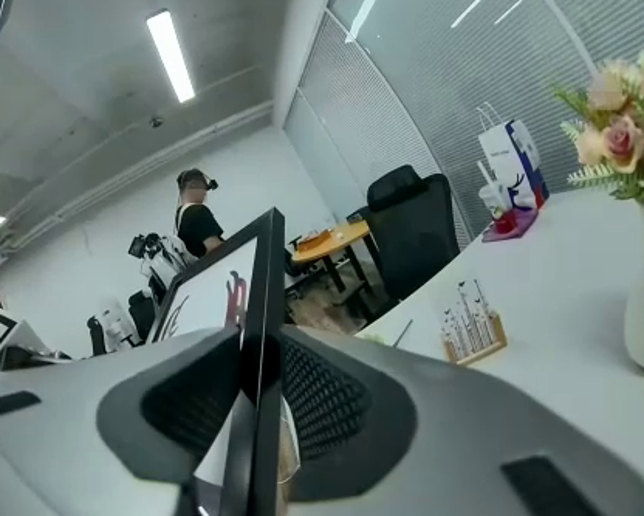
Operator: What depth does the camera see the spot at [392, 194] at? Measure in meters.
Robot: I'd estimate 1.339 m.
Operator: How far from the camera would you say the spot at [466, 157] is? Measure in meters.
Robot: Depth: 1.341 m.
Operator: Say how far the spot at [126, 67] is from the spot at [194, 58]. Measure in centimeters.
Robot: ~94.7 cm
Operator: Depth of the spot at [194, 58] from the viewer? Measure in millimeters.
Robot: Around 2101 mm.
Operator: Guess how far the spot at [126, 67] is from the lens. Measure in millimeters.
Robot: About 1593 mm from the camera.
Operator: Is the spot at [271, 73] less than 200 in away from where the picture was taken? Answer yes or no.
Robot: yes
